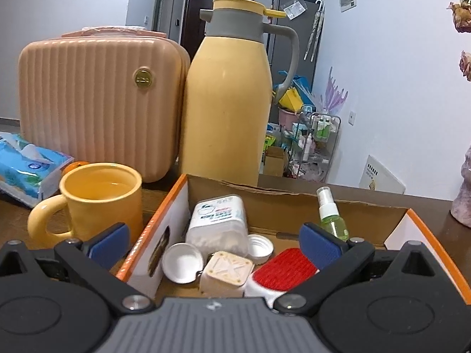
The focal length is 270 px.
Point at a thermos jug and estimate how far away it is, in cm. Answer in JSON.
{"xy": [228, 92], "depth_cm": 36.5}
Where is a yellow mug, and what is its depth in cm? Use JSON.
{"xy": [98, 202], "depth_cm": 24.1}
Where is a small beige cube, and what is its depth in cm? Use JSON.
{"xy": [226, 272], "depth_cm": 23.3}
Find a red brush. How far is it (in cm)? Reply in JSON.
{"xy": [283, 269], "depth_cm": 21.8}
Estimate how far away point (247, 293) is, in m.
0.19
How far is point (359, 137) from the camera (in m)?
1.53
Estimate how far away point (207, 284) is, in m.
0.23
